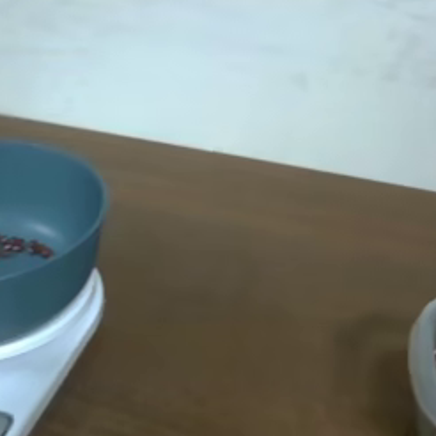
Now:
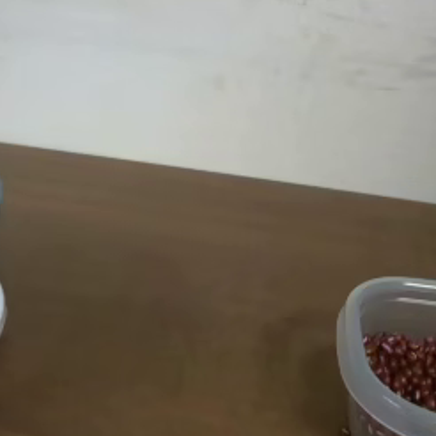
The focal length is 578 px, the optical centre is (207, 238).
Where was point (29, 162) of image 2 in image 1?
[119, 151]
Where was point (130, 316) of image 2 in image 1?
[213, 309]
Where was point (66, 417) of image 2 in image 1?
[157, 401]
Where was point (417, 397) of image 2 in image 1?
out of view
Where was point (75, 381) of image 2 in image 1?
[164, 368]
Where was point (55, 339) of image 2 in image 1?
[147, 327]
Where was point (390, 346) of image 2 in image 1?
out of view
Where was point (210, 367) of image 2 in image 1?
[286, 363]
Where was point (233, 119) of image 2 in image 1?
[315, 116]
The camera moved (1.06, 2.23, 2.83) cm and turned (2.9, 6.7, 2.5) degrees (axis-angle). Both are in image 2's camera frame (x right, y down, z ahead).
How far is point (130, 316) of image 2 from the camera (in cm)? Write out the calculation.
In image 1: (213, 309)
Lens distortion: small
Corrected for the turn = (213, 309) rotated by (-2.9, -6.7, -2.5) degrees = (149, 341)
Disparity in y = 341 - 316 = 25 px
Pixels from centre = 341 - 238 = 103 px
Depth = (focal length × move down - pixels from centre × move ahead) / disparity = (578 × 2.23 - 103 × 2.83) / 25 = (1288.94 - 291.49) / 25 = 997.45 / 25 = 39.9 cm
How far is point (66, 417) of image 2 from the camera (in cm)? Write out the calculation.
In image 1: (157, 401)
Lens distortion: small
Corrected for the turn = (157, 401) rotated by (-2.9, -6.7, -2.5) degrees = (95, 440)
Disparity in x = 95 - 66 = 29 px
Pixels from centre = 95 - 207 = -112 px
Depth = (focal length × move right - pixels from centre × move ahead) / disparity = (578 × 1.06 - (-112) × 2.83) / 29 = (612.68 - (-316.96)) / 29 = 929.64 / 29 = 32.1 cm
